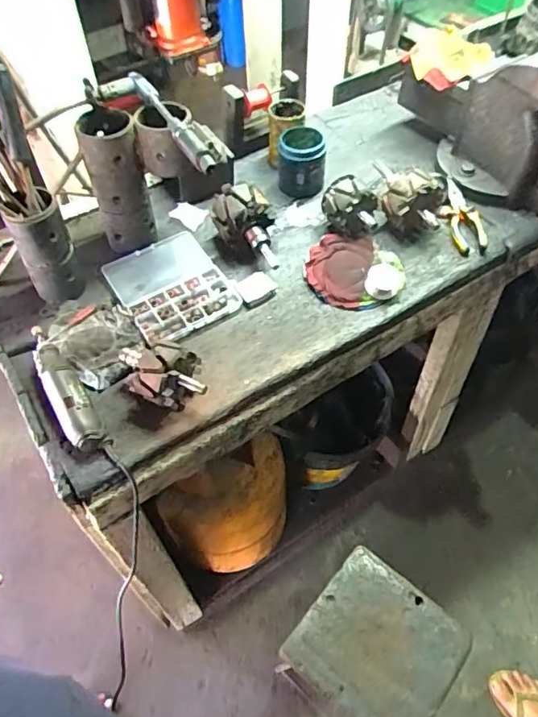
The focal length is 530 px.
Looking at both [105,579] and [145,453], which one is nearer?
[145,453]

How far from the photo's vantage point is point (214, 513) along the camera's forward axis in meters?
1.072

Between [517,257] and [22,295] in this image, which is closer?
[22,295]

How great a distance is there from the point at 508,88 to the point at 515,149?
0.113m

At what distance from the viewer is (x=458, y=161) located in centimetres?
110.5

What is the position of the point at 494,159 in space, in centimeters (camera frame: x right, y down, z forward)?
(44.5, -39.2, 103.8)

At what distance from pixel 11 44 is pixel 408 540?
1.581m

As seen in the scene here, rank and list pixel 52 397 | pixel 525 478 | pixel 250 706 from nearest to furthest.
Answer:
pixel 52 397
pixel 250 706
pixel 525 478

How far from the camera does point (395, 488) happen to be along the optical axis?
1.663 metres

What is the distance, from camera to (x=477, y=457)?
1.726 metres

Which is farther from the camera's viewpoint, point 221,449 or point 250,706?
point 250,706

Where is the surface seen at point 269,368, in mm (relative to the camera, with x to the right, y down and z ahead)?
(0, 16, 835)

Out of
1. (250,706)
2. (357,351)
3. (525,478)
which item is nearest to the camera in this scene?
(357,351)

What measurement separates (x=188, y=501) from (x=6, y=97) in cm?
76.5

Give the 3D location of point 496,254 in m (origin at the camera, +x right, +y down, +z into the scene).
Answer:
(0.423, -0.194, 0.978)

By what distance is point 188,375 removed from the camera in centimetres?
76.4

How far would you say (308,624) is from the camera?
920 millimetres

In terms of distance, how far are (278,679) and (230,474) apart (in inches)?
24.22

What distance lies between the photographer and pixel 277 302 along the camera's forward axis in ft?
3.018

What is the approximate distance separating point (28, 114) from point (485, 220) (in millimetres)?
876

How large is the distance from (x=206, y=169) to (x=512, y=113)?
0.580 meters

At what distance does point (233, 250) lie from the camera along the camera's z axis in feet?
3.166

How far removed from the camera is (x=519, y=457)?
67.36 inches
